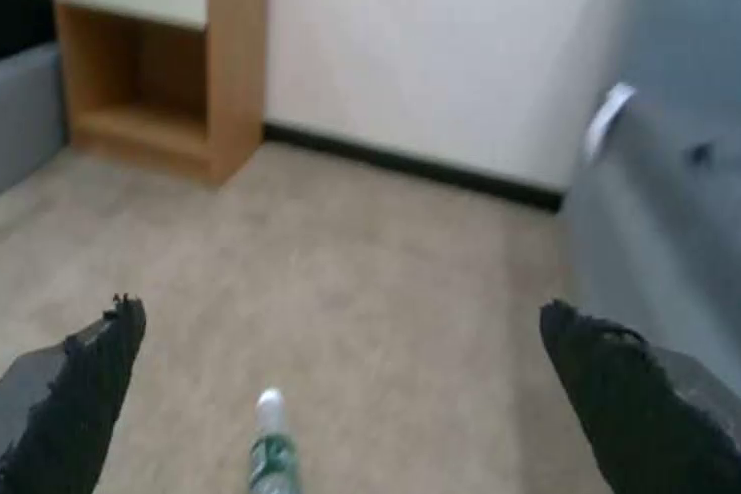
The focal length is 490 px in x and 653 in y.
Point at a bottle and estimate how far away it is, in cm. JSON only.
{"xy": [273, 480], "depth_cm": 52.0}
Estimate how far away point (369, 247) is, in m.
1.03
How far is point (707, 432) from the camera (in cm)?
7.7
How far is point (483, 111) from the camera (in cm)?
121.6
